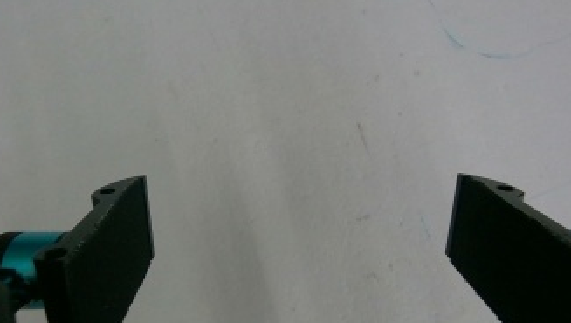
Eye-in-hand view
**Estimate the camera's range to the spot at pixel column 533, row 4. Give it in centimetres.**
21.7 centimetres

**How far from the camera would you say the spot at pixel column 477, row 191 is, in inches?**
3.7 inches

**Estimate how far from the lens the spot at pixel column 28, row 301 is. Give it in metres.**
0.065 metres

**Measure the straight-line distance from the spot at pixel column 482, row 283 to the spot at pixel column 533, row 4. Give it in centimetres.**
19.1 centimetres

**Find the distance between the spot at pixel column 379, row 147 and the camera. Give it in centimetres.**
19.1 centimetres

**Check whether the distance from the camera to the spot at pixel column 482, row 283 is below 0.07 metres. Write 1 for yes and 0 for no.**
0

